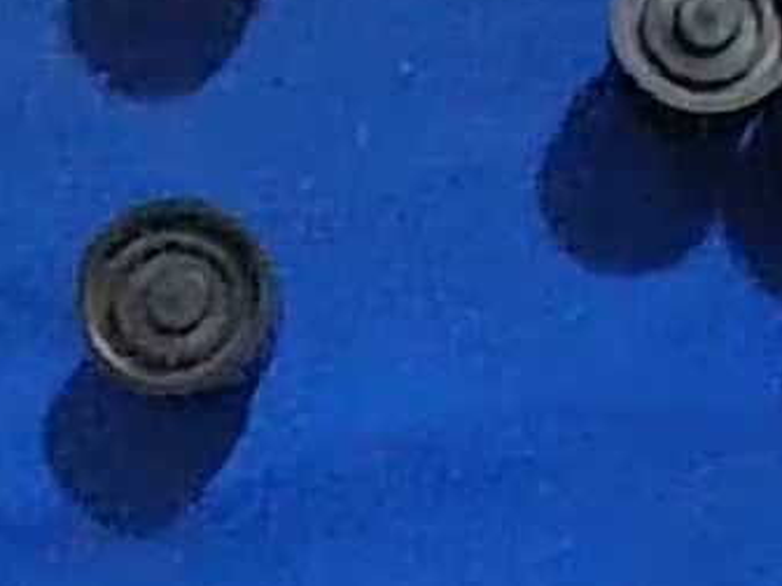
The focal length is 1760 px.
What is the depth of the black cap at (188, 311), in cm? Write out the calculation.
Endpoints: (76, 299), (277, 299)
Actual size ≈ 3.8 cm
Apparent size = 277 − 76 = 201 px
Depth = focal length × actual size ÷ apparent size = 1760 × 3.8 ÷ 201 = 33.3 cm
